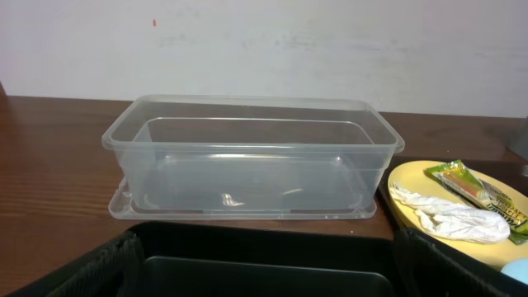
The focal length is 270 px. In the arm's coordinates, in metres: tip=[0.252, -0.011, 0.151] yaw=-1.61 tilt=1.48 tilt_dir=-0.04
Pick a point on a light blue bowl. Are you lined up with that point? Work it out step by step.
Light blue bowl: at (516, 268)
Spot straight below the gripper: below the picture
Gap right in the picture ≈ 0.223 m
Gap up in the picture ≈ 0.078 m
Picture right, in the arm's axes = (cos(yaw), sin(yaw)) = (cos(-1.61), sin(-1.61)) = (-0.039, -0.999)
Picture up, in the arm's axes = (-sin(yaw), cos(yaw)) = (0.999, -0.039)
Move = gap right × picture right + gap up × picture up = 0.223 × (-0.039, -0.999) + 0.078 × (0.999, -0.039) = (0.069, -0.226) m
New position = tip + move = (0.252, -0.011) + (0.069, -0.226) = (0.321, -0.237) m
Distance to move = √(0.069² + (-0.226)²) = 0.236 m
Lined up (within 0.02 m)? 0.236 ≥ 0.02, so no
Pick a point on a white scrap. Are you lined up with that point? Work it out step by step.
White scrap: at (460, 223)
Spot straight below the gripper: below the picture
Gap right in the picture ≈ 0.231 m
Gap up in the picture ≈ 0.150 m
Picture right, in the arm's axes = (cos(yaw), sin(yaw)) = (cos(-1.61), sin(-1.61)) = (-0.039, -0.999)
Picture up, in the arm's axes = (-sin(yaw), cos(yaw)) = (0.999, -0.039)
Move = gap right × picture right + gap up × picture up = 0.231 × (-0.039, -0.999) + 0.150 × (0.999, -0.039) = (0.141, -0.237) m
New position = tip + move = (0.252, -0.011) + (0.141, -0.237) = (0.393, -0.248) m
Distance to move = √(0.141² + (-0.237)²) = 0.276 m
Lined up (within 0.02 m)? 0.276 ≥ 0.02, so no
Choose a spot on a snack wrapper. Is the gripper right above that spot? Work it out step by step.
Snack wrapper: at (481, 193)
Spot straight below the gripper: below the picture
Gap right in the picture ≈ 0.304 m
Gap up in the picture ≈ 0.213 m
Picture right, in the arm's axes = (cos(yaw), sin(yaw)) = (cos(-1.61), sin(-1.61)) = (-0.039, -0.999)
Picture up, in the arm's axes = (-sin(yaw), cos(yaw)) = (0.999, -0.039)
Move = gap right × picture right + gap up × picture up = 0.304 × (-0.039, -0.999) + 0.213 × (0.999, -0.039) = (0.201, -0.312) m
New position = tip + move = (0.252, -0.011) + (0.201, -0.312) = (0.453, -0.323) m
Distance to move = √(0.201² + (-0.312)²) = 0.371 m
Lined up (within 0.02 m)? 0.371 ≥ 0.02, so no
